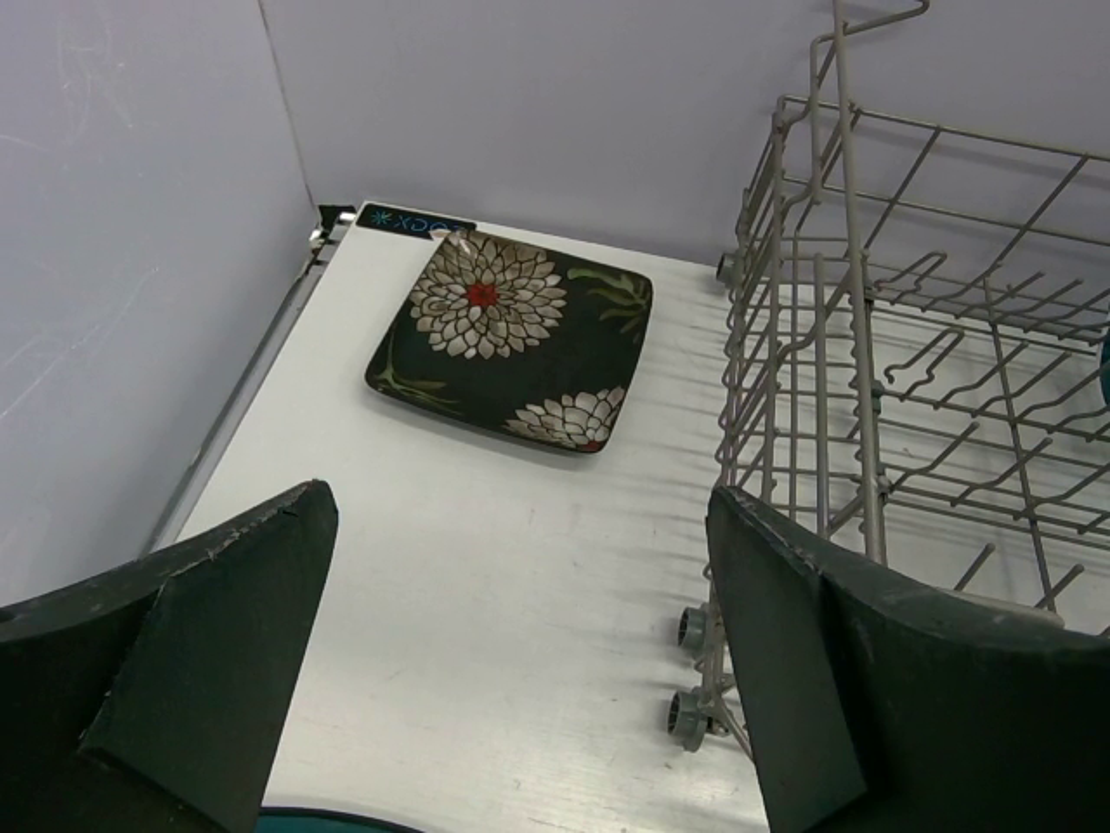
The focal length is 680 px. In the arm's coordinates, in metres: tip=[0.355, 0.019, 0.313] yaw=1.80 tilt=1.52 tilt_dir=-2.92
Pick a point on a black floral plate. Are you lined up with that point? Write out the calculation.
Black floral plate: at (512, 339)
Where the gripper would land if lowered vertically: (485, 762)
Offset right in the image ≈ 0.005 m
Offset up in the image ≈ 0.312 m
Image right, in the arm's axes = (cos(yaw), sin(yaw)) = (cos(1.80), sin(1.80)) = (-0.227, 0.974)
Image up, in the arm's axes = (-sin(yaw), cos(yaw)) = (-0.974, -0.227)
Move = offset right · image right + offset up · image up = 0.005 · (-0.227, 0.974) + 0.312 · (-0.974, -0.227) = (-0.305, -0.066) m
New position = tip + move = (0.355, 0.019) + (-0.305, -0.066) = (0.050, -0.047) m
Distance to move = √((-0.305)² + (-0.066)²) = 0.312 m
Lined up (within 0.02 m)? 0.312 ≥ 0.02, so no
